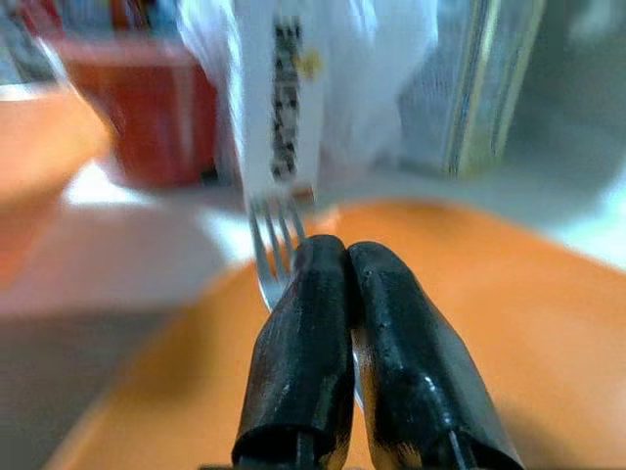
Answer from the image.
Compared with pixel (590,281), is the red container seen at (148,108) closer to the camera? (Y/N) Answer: N
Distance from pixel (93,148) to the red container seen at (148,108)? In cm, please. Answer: 7.4
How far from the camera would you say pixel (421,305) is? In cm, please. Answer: 6.9
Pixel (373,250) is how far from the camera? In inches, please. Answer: 3.6
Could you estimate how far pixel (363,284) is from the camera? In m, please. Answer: 0.078
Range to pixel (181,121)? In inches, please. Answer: 9.4
